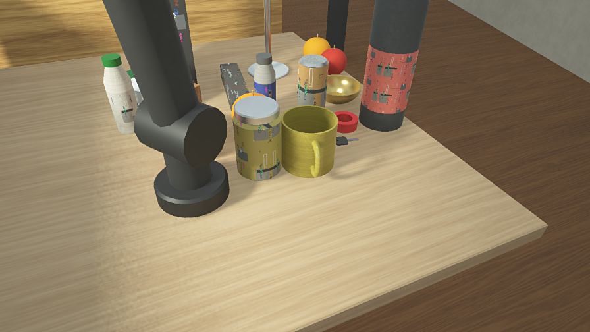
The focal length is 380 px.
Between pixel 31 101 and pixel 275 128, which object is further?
pixel 31 101

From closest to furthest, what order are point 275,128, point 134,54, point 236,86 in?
point 134,54, point 275,128, point 236,86

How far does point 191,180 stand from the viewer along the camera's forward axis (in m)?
0.521

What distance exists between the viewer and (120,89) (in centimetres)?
65.3

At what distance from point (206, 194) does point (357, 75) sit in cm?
221.9

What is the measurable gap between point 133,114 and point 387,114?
0.471 metres

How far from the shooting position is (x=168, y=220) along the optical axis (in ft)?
1.748

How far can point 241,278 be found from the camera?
0.459 m

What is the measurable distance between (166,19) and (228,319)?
327 millimetres

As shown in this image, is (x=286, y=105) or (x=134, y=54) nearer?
(x=134, y=54)

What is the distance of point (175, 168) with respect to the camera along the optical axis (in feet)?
1.668

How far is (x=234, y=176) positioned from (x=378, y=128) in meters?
0.298

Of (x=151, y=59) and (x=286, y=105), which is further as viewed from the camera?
(x=286, y=105)

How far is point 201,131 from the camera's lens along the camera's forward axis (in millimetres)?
472

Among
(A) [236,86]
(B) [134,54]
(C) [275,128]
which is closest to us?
(B) [134,54]

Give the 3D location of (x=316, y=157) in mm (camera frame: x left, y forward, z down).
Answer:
(-31, 552, -12)

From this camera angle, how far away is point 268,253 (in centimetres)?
48.9

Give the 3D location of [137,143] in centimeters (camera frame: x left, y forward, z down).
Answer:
(28.5, 68.2, -4.0)

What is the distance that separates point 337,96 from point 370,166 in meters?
0.199

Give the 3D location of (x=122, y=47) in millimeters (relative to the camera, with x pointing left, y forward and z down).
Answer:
(182, 398, -126)

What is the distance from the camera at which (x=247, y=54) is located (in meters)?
1.034

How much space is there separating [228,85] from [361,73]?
1.955 metres

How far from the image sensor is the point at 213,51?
1045 millimetres
